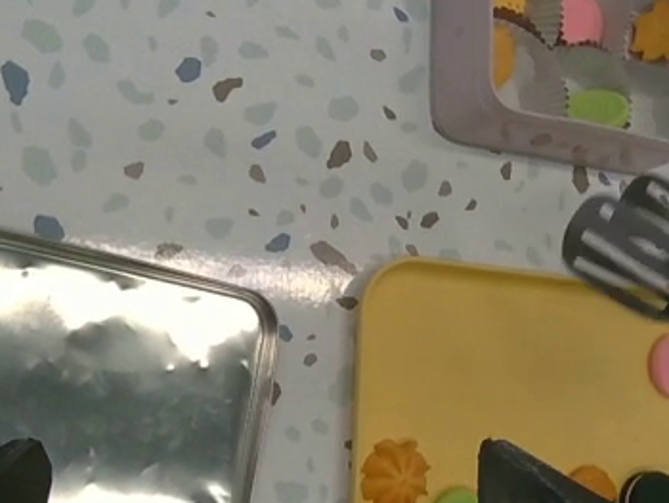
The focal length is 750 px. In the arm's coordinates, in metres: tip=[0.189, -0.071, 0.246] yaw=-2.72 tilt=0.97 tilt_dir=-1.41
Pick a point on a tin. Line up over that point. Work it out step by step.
Tin: at (465, 20)
Spot straight below the gripper: (108, 417)
Offset right in the image ≈ 0.187 m
Offset up in the image ≈ 0.223 m
Image right, in the arm's axes = (cos(yaw), sin(yaw)) = (cos(-2.72), sin(-2.72)) = (-0.912, -0.409)
Image up, in the arm's axes = (-sin(yaw), cos(yaw)) = (0.409, -0.912)
Move = offset right * image right + offset up * image up = 0.187 * (-0.912, -0.409) + 0.223 * (0.409, -0.912) = (-0.079, -0.280) m
New position = tip + move = (0.189, -0.071) + (-0.079, -0.280) = (0.110, -0.351) m
Length of the move = sqrt((-0.079)^2 + (-0.280)^2) = 0.291 m
Lined up before the move (within 0.02 m)? 0.291 >= 0.02, so no
